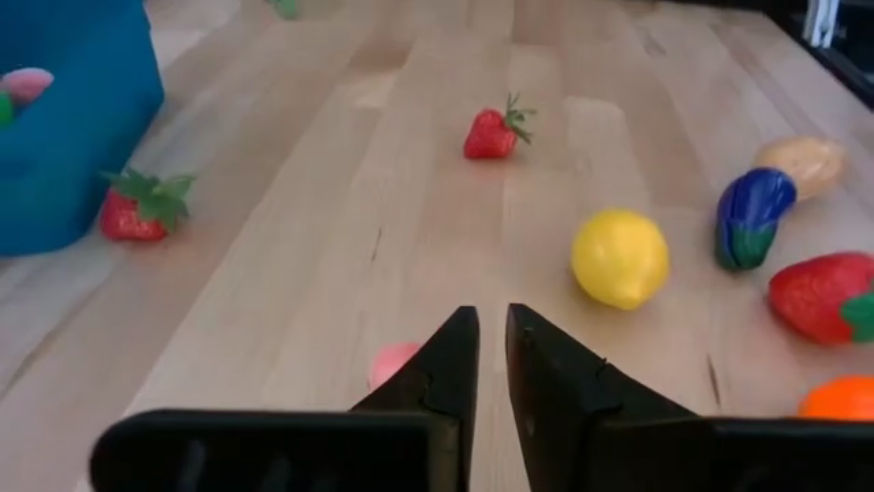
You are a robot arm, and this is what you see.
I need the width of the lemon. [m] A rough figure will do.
0.04 m
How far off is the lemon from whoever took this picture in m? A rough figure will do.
0.20 m
